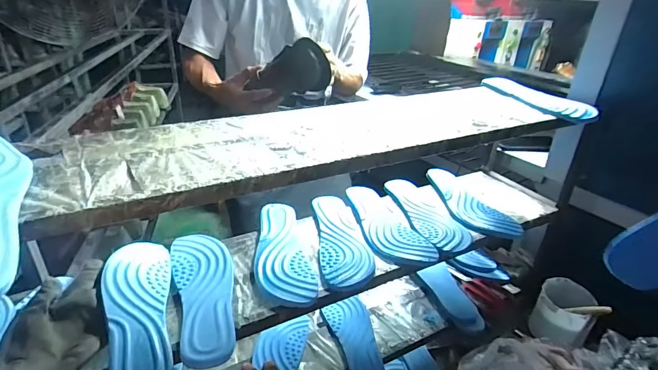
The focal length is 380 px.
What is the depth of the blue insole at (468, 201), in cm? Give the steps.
Edges: (426, 172), (516, 238)
Physical size ≈ 22.6 cm
Size in the image = √((516 - 426)² + (238 - 172)²) = 112 px
Depth = focal length · physical size / size in the image = 380 · 22.6 / 112 = 76.7 cm
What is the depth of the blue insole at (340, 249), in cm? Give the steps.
Edges: (336, 196), (347, 291)
Physical size ≈ 16.0 cm
Size in the image = √((347 - 336)² + (291 - 196)²) = 96 px
Depth = focal length · physical size / size in the image = 380 · 16.0 / 96 = 63.3 cm
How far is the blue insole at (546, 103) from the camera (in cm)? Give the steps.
Edges: (481, 82), (597, 118)
Physical size ≈ 22.5 cm
Size in the image = √((597 - 481)² + (118 - 82)²) = 121 px
Depth = focal length · physical size / size in the image = 380 · 22.5 / 121 = 70.7 cm
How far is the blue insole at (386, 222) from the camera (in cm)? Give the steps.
Edges: (349, 187), (422, 265)
Physical size ≈ 19.5 cm
Size in the image = √((422 - 349)² + (265 - 187)²) = 107 px
Depth = focal length · physical size / size in the image = 380 · 19.5 / 107 = 69.3 cm
